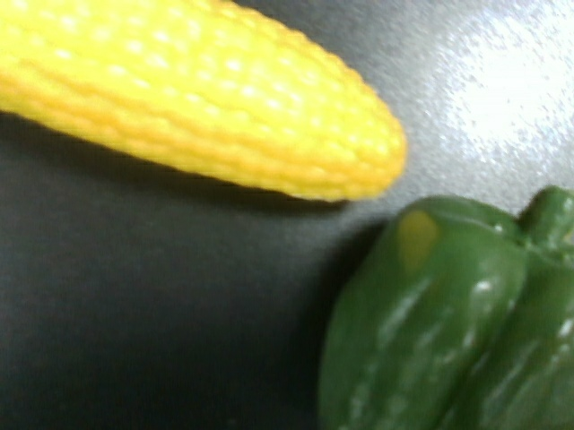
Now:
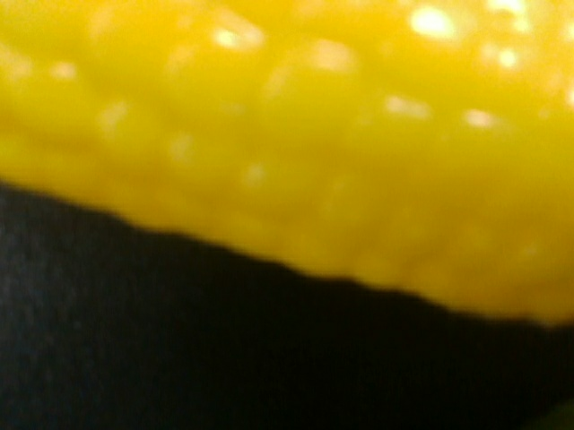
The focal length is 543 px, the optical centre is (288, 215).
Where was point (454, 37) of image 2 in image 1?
[273, 106]
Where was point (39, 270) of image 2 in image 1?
[130, 200]
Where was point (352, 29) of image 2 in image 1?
[243, 105]
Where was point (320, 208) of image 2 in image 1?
[240, 159]
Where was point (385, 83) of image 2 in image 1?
[254, 120]
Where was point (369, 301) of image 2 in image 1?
[278, 208]
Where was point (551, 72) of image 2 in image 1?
[304, 114]
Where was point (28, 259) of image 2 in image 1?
[125, 195]
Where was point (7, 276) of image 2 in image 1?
[116, 203]
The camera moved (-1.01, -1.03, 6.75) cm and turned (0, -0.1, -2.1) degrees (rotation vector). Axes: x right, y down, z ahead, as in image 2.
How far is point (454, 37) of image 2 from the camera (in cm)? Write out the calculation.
In image 1: (273, 106)
Lens distortion: small
Corrected for the turn = (273, 106) rotated by (0, 0.1, 2.1) degrees = (278, 106)
Disparity in x = 278 - 454 = -176 px
Pixels from centre = 278 - 288 = -10 px
Depth = (focal length × move right - pixels from centre × move ahead) / disparity = (543 × (-1.01) - (-10) × 6.75) / (-176) = (-548.43 - (-67.5)) / (-176) = -480.93 / (-176) = 2.7 cm
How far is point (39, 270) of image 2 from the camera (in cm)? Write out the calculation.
In image 1: (130, 200)
Lens distortion: small
Corrected for the turn = (130, 200) rotated by (0, 0.1, 2.1) degrees = (132, 194)
Disparity in x = 132 - 39 = 93 px
Pixels from centre = 132 - 288 = -156 px
Depth = (focal length × move right - pixels from centre × move ahead) / disparity = (543 × (-1.01) - (-156) × 6.75) / 93 = (-548.43 - (-1053)) / 93 = 504.57 / 93 = 5.4 cm
